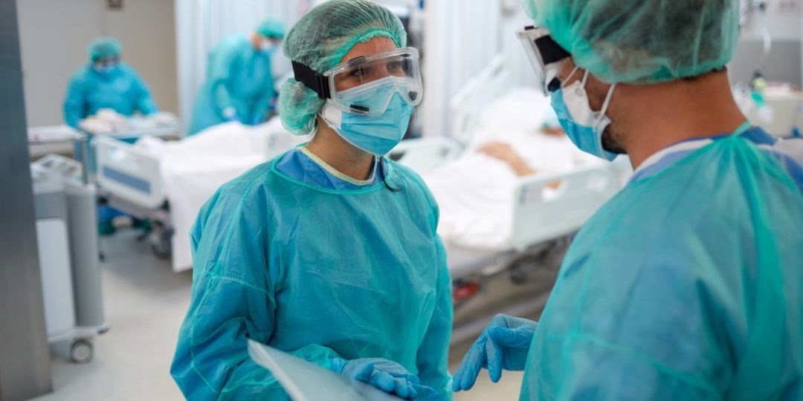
- Would the blue surgical mask seen at [372, 125] make it through a 0.2 ft-wide passage?
= no
- Of the blue surgical mask seen at [372, 125] and the surgical mask seen at [582, 117], which one is farther from the camera?
= blue surgical mask
- Would you say the mask ear loop seen at [604, 106] or the blue latex glove seen at [496, 350] is farther from the camera?
= blue latex glove
